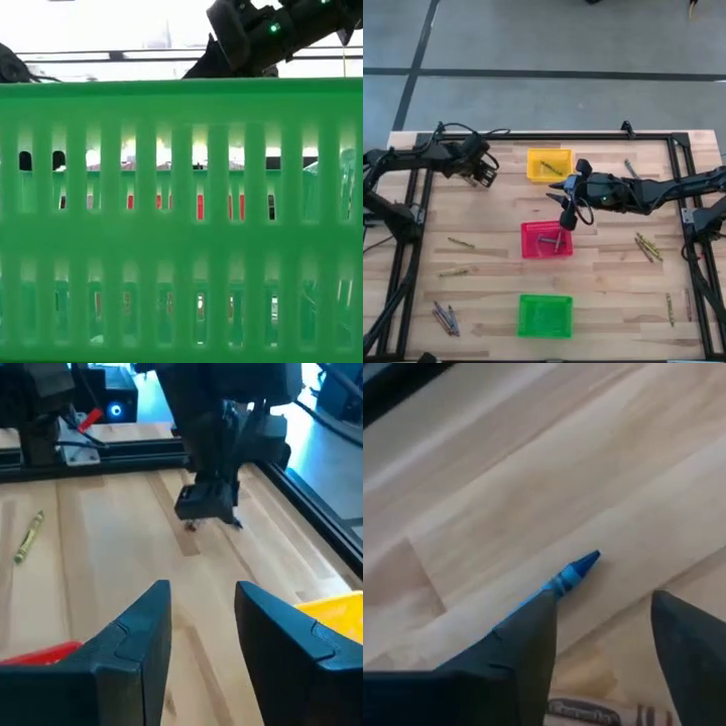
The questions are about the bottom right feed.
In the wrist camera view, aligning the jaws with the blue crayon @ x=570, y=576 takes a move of 1.2 centimetres left and 0.1 centimetres up.
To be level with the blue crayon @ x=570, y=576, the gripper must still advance 2.1 centimetres.
